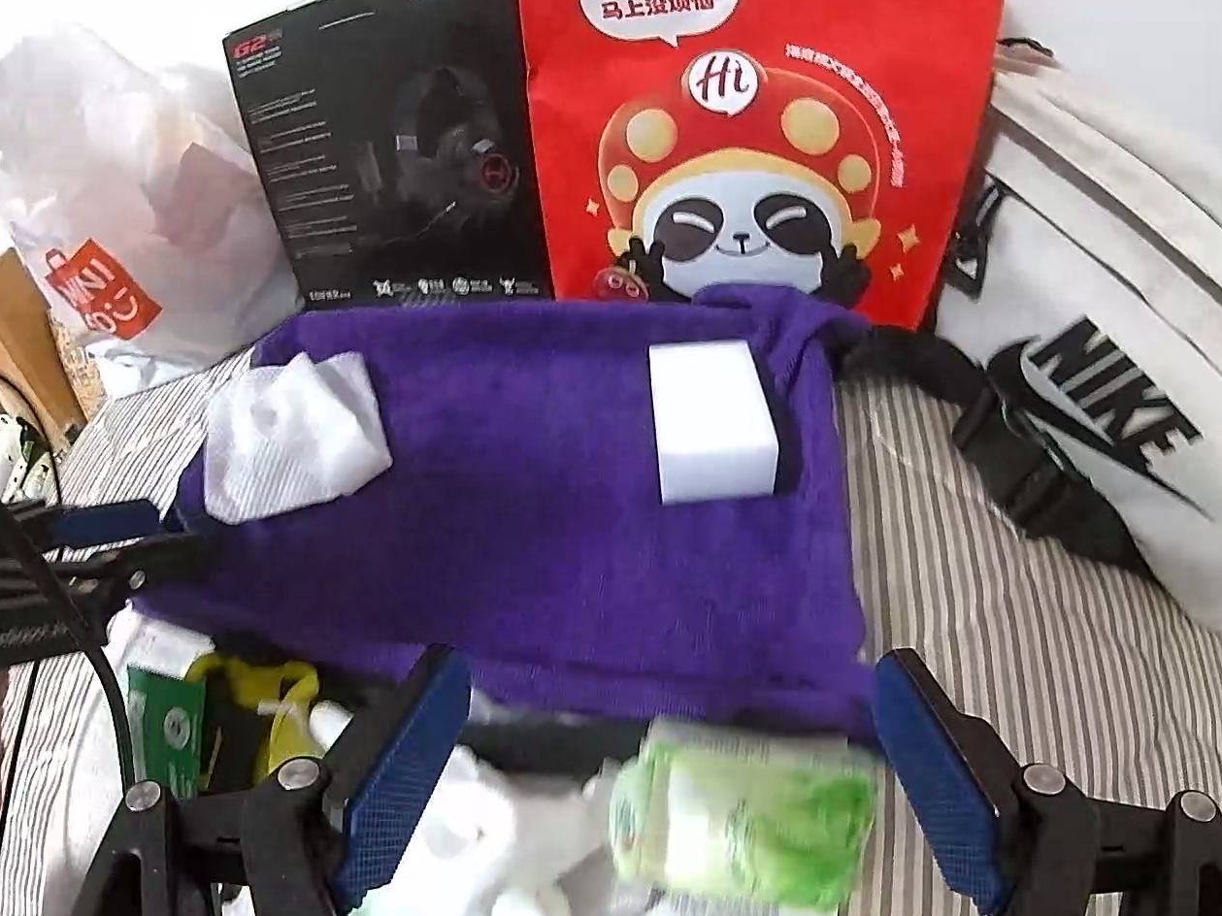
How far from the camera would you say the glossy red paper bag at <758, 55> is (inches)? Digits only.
8.7
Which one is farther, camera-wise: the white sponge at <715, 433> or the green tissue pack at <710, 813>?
white sponge
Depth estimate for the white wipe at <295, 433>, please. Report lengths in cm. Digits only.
26.9
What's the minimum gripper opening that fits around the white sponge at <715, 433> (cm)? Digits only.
4.9
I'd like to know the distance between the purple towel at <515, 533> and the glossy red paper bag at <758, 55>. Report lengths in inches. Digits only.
9.9
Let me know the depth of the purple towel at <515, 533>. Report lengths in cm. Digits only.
25.9
